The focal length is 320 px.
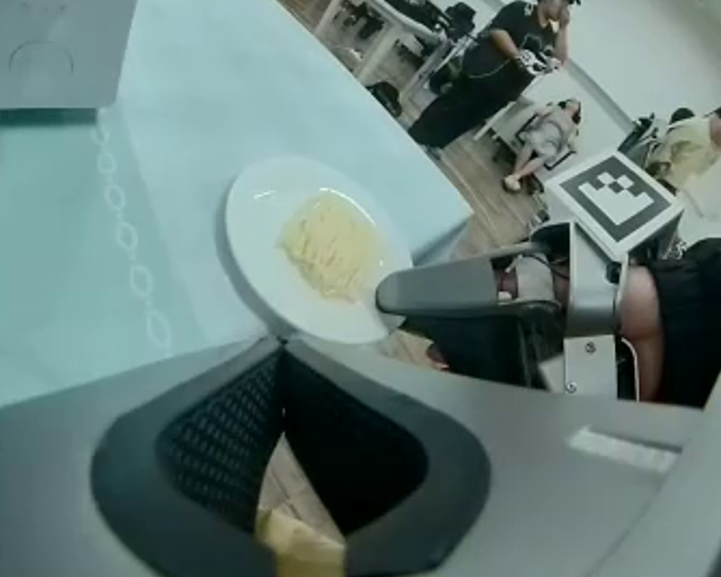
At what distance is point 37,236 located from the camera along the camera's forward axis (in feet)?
0.370

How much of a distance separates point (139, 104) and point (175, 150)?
0.177ft

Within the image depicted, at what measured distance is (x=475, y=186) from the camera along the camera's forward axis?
9.150 ft

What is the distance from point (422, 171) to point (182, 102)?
30.1 centimetres

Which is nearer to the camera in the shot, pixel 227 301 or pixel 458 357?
pixel 227 301

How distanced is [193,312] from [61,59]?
158 millimetres

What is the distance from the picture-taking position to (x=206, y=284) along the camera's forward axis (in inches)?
6.66

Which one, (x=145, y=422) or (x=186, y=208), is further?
(x=186, y=208)

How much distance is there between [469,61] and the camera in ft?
6.302

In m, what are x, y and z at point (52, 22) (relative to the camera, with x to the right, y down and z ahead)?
(-0.143, -0.116, 0.074)

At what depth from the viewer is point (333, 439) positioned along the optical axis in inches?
3.68

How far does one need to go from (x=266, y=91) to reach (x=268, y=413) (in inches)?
12.30

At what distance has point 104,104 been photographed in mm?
138

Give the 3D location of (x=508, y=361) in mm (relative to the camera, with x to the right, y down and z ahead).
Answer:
(88, 46, 201)

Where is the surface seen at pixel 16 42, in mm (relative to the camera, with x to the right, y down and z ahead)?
(-162, -105, 68)

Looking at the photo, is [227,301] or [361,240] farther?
[361,240]

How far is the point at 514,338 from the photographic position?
0.193 m

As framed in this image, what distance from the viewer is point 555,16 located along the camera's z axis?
1575 millimetres

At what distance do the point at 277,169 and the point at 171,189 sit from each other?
8.3cm

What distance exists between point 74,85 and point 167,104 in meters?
0.091

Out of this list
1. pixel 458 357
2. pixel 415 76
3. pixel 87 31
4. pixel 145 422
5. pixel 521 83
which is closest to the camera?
pixel 145 422

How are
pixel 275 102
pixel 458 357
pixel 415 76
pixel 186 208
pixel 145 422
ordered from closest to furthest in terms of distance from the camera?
pixel 145 422
pixel 186 208
pixel 458 357
pixel 275 102
pixel 415 76

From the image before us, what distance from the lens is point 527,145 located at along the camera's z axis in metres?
3.298
